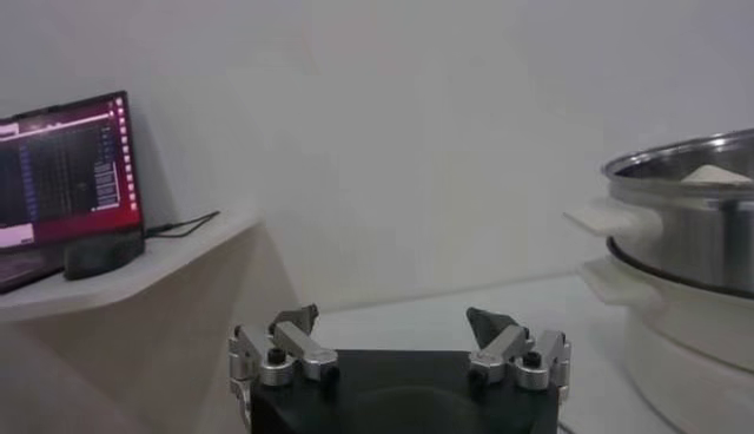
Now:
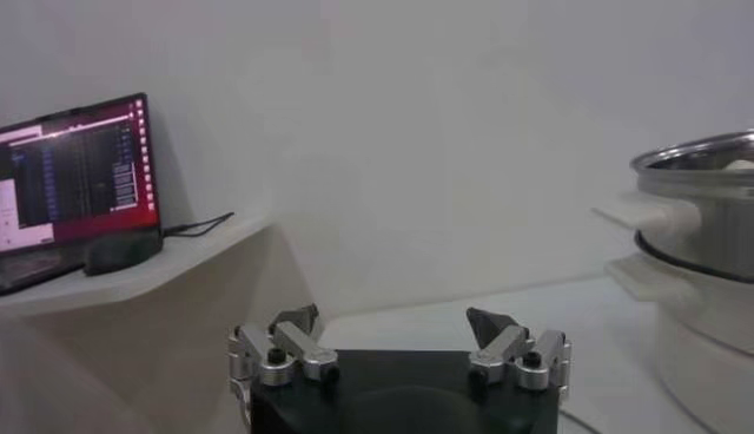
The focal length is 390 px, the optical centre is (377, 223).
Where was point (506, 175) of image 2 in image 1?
[488, 174]
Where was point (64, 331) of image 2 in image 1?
[47, 332]
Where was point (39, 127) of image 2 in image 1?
[16, 125]
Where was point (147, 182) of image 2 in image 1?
[129, 181]
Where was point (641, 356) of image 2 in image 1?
[613, 354]
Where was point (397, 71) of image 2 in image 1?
[380, 71]
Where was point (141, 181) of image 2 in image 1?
[123, 180]
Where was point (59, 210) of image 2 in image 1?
[39, 210]
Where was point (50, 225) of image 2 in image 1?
[30, 226]
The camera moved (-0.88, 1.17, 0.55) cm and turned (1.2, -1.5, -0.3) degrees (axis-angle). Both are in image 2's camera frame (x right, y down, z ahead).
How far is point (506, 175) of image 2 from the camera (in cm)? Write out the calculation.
In image 1: (488, 174)
Lens distortion: small
Without the rotation = (488, 174) rotated by (-1.2, 1.5, 0.3) degrees = (499, 183)
Shift in y = 183 − 175 = 8 px, too small to triangulate
Depth by eye ≈ 60.7 cm
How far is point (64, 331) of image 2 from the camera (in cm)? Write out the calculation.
In image 1: (47, 332)
Lens distortion: small
Without the rotation = (47, 332) rotated by (-1.2, 1.5, 0.3) degrees = (62, 337)
Shift in y = 337 − 331 = 6 px, too small to triangulate
Depth by eye ≈ 81.2 cm
